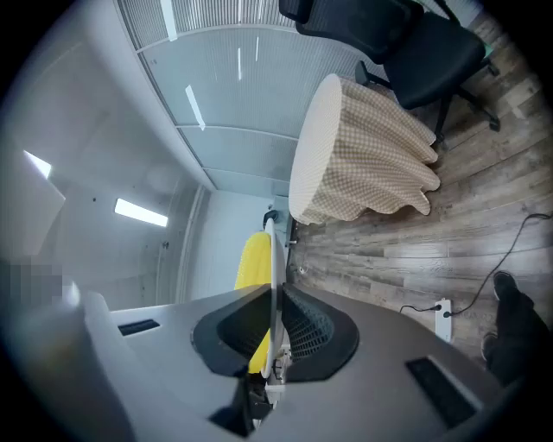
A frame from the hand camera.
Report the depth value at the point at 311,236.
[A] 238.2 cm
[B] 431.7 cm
[A]
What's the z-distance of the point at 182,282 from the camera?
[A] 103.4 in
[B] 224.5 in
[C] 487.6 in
[A]
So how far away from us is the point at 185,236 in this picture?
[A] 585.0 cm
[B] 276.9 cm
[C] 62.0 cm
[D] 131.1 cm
[B]
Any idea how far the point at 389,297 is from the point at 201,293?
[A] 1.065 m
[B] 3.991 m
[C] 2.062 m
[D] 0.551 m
[B]
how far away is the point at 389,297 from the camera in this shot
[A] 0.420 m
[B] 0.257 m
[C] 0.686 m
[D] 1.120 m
[C]
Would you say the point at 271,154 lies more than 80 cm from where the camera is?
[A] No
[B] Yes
[B]
